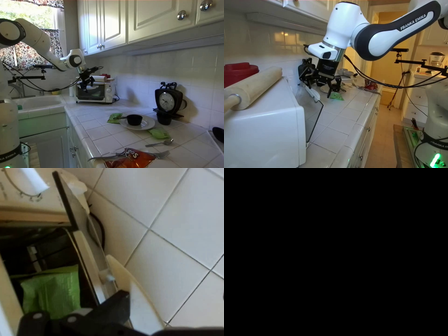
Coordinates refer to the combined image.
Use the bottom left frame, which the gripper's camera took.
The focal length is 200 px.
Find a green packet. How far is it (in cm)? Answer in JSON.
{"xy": [51, 290], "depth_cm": 26.7}
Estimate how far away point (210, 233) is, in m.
0.287
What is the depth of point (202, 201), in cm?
28.4
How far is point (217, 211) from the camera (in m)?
0.280
